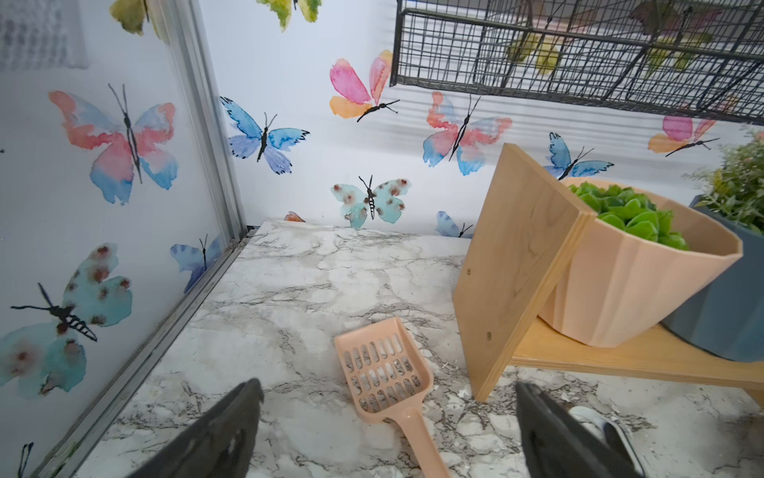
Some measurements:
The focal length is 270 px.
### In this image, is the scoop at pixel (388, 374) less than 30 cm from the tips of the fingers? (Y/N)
Y

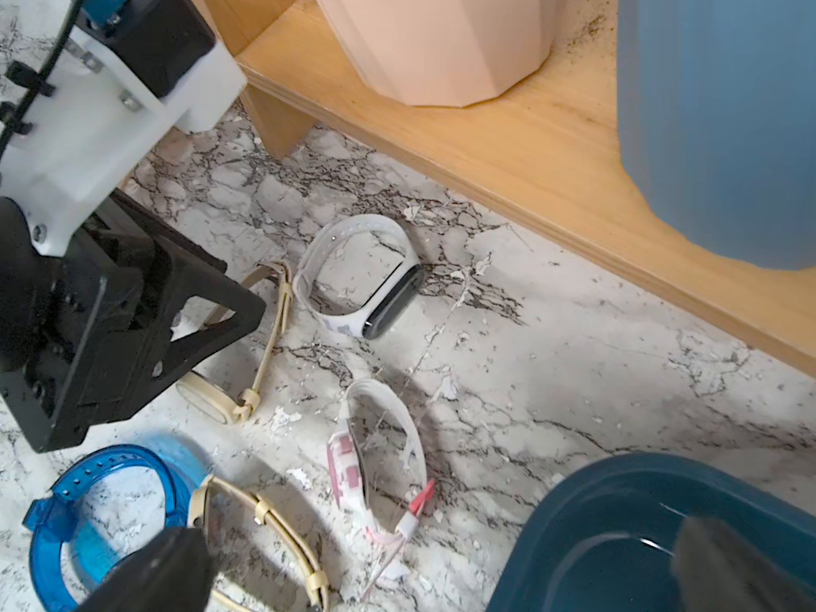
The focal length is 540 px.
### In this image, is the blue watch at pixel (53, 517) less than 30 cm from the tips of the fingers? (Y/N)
Y

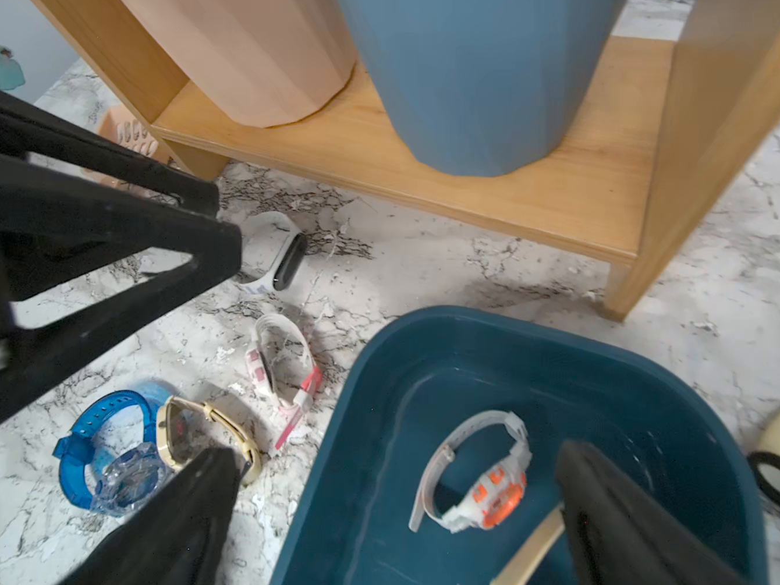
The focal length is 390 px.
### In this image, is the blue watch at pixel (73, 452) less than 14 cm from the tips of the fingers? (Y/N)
N

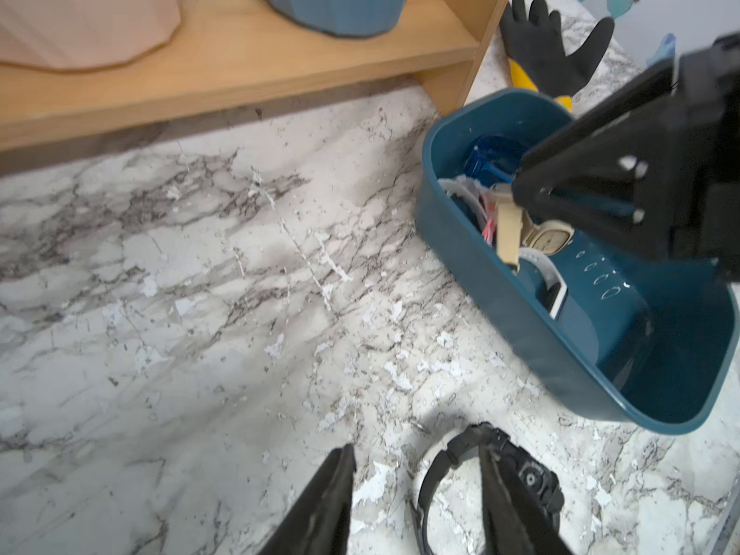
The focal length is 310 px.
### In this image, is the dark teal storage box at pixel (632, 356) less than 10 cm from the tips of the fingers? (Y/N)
N

